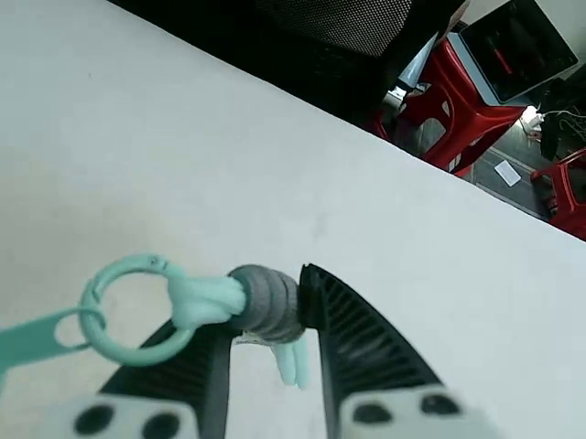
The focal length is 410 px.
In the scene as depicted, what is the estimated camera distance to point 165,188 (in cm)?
29.5

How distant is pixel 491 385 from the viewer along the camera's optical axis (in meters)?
0.323

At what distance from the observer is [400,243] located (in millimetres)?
348

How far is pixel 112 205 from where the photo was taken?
0.278 m

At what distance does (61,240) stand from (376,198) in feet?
0.785

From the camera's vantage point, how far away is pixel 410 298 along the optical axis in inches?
12.96

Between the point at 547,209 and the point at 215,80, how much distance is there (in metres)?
1.751

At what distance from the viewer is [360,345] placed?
0.098m

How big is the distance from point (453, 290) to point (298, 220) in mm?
144

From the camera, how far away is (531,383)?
337 millimetres

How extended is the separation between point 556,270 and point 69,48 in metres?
0.467

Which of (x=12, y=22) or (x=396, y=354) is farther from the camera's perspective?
(x=12, y=22)

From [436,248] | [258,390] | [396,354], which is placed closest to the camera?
[396,354]

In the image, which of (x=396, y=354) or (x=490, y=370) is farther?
(x=490, y=370)

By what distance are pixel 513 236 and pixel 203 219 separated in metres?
0.291

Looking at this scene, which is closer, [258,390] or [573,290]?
[258,390]

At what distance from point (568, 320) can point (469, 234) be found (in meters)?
0.120

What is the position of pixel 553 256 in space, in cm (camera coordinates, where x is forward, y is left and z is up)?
(40.6, -24.6, -3.6)

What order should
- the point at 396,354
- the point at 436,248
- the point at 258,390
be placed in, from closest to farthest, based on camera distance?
the point at 396,354 < the point at 258,390 < the point at 436,248

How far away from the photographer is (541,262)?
0.398 metres

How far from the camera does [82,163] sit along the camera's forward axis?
0.283 metres

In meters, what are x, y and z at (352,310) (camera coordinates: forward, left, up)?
(0.112, -0.014, -0.025)

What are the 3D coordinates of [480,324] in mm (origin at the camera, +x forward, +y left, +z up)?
(343, -148, -87)
